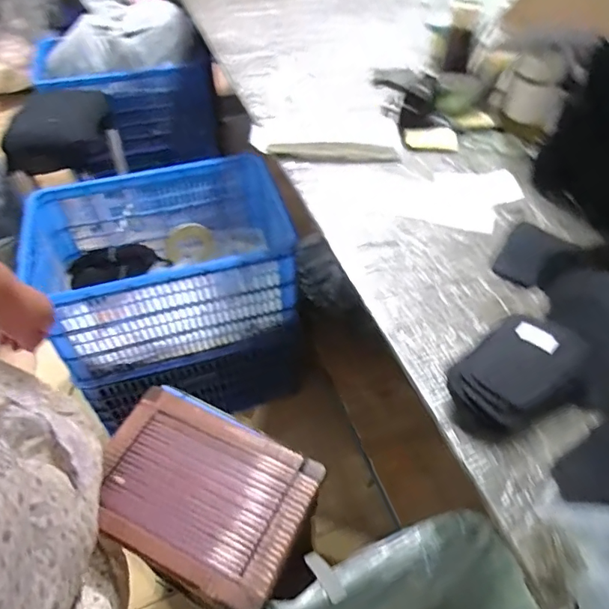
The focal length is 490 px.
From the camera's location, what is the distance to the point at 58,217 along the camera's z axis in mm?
1220

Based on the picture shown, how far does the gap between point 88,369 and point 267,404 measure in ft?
1.55

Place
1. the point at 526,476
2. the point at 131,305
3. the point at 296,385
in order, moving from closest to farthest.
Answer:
the point at 526,476 → the point at 131,305 → the point at 296,385

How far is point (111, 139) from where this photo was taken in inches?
63.07

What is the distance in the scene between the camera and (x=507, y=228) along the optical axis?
82.4 cm

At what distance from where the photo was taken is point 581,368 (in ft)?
1.89

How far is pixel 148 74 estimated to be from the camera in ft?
5.39

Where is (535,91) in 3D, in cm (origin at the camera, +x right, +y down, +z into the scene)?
(45.9, -42.3, 97.1)

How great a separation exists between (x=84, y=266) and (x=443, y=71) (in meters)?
1.03

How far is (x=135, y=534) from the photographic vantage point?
0.68m

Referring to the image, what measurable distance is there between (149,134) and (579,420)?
1.73 metres

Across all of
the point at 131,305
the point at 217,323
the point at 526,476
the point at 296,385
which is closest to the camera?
the point at 526,476

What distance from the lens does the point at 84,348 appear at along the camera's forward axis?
3.590 ft

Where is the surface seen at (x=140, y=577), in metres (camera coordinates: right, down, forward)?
(-0.381, 0.633, 1.126)

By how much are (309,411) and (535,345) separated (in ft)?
2.73

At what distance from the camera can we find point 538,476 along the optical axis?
1.718 feet

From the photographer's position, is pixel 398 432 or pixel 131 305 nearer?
pixel 131 305

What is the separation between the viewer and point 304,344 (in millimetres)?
1284

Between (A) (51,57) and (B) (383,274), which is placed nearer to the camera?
(B) (383,274)

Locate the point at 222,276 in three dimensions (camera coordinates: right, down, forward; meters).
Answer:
(-0.179, -0.061, 1.066)

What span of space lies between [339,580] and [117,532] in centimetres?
32.6

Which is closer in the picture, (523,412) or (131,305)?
(523,412)

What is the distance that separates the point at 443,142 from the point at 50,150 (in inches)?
44.20
